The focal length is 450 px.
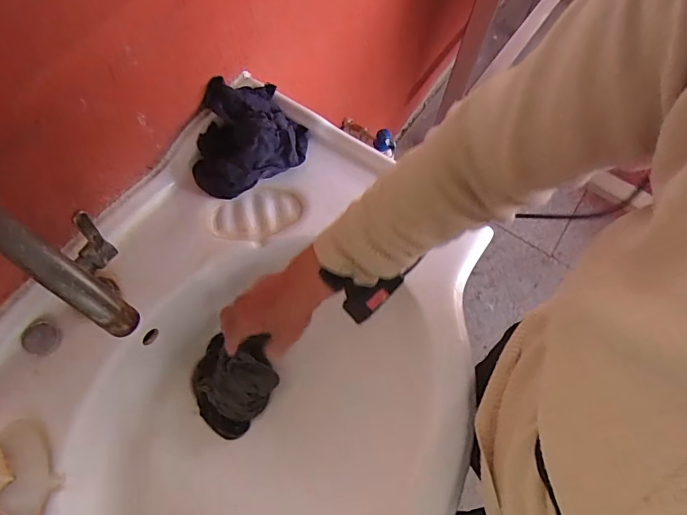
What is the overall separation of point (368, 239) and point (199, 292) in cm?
26.8

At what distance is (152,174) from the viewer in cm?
56.7

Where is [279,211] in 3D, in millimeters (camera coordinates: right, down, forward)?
(-81, -59, 572)

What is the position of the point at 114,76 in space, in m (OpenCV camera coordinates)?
(-0.226, -0.179, 0.443)

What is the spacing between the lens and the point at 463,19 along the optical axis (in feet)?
4.107

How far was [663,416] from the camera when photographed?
19.5 centimetres

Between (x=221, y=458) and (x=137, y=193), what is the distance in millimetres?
339

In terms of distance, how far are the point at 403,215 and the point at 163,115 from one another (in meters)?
0.335

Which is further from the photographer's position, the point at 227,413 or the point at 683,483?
the point at 227,413

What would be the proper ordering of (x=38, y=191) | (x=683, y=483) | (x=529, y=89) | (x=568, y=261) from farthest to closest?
1. (x=568, y=261)
2. (x=38, y=191)
3. (x=529, y=89)
4. (x=683, y=483)

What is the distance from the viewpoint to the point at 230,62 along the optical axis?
0.591 m

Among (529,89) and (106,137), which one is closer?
(529,89)

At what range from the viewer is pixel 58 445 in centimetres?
46.3

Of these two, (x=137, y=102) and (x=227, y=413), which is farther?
(x=227, y=413)

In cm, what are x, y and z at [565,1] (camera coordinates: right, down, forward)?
(71.2, -81.9, 143.9)

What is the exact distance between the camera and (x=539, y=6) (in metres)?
1.421

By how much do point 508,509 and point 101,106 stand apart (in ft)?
1.694

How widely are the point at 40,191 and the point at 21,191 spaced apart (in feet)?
0.080

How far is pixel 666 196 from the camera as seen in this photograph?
0.202 meters

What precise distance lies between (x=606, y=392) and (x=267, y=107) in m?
0.502

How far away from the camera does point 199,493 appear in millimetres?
478

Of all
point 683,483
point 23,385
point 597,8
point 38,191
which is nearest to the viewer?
point 683,483

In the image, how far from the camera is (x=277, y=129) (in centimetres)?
55.5
